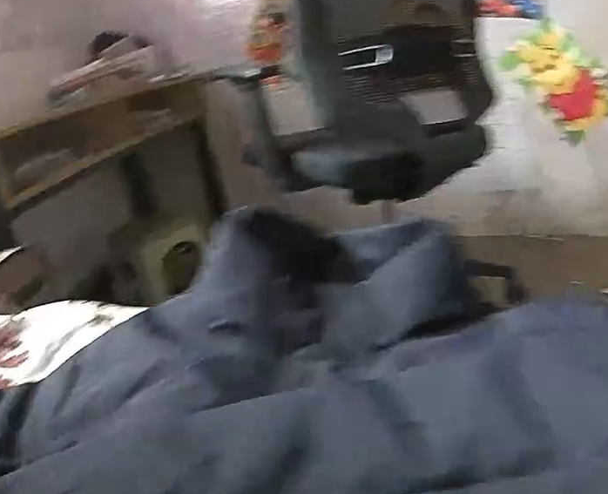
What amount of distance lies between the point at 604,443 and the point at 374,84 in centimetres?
82.4

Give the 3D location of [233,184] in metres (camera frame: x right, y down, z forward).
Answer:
(-0.251, -0.232, 1.928)

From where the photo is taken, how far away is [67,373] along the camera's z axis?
1.415 feet

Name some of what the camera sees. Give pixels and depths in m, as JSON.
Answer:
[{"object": "dark navy padded jacket", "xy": [340, 454], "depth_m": 0.233}, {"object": "black office chair", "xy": [384, 51], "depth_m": 0.927}, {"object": "wooden desk", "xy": [96, 140], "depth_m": 1.209}]

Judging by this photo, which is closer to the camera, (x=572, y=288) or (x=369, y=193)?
(x=369, y=193)

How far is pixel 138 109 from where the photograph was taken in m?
1.423

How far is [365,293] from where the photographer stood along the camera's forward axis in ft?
1.376

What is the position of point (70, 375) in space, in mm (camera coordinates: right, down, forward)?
(-204, 103, 425)

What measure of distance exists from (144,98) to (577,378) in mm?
1430

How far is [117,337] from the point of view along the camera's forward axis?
44.4 cm

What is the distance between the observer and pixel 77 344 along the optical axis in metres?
0.507

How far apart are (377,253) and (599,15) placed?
1.576 meters

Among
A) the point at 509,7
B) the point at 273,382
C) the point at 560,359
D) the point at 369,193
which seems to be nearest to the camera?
the point at 560,359

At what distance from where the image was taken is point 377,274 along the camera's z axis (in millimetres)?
415

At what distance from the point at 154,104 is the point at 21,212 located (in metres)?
0.689

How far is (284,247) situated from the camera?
0.438m

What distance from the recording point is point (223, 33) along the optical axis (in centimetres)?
172.5

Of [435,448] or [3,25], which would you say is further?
[3,25]
